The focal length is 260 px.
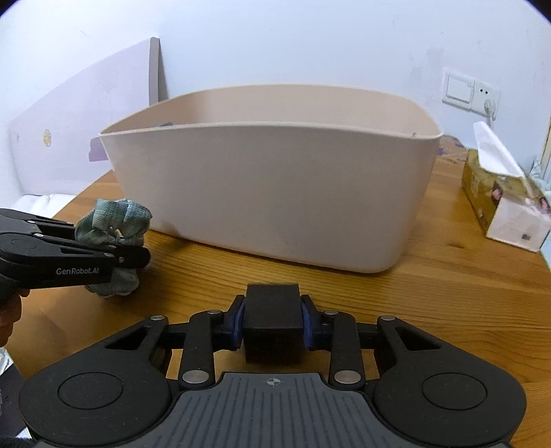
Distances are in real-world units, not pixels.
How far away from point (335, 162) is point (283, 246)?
3.18 inches

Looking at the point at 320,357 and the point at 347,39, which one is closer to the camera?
the point at 320,357

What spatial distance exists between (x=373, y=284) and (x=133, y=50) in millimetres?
872

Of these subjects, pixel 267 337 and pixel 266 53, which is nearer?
pixel 267 337

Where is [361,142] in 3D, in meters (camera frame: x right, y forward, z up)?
(0.045, 0.120, 0.051)

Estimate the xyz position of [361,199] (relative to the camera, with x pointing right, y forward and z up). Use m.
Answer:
(0.051, 0.145, 0.025)

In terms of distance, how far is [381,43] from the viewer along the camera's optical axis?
435mm

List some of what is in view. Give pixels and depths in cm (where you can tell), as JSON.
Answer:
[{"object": "white wall", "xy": [310, 41], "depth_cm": 48.4}, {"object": "small black block", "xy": [272, 317], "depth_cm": 11.7}, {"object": "tissue box", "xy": [499, 210]}]

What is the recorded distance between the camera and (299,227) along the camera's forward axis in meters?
0.17

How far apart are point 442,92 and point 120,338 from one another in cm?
72.9

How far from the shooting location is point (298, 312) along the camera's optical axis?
0.12m

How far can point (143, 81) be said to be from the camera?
1.895 ft

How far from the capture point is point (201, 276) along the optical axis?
0.692 feet

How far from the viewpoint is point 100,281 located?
14.3 centimetres

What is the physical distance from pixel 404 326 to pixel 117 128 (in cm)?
29.2

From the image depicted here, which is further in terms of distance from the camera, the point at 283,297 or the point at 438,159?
the point at 438,159

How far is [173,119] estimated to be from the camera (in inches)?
11.69

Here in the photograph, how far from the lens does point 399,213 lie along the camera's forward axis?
0.483 ft
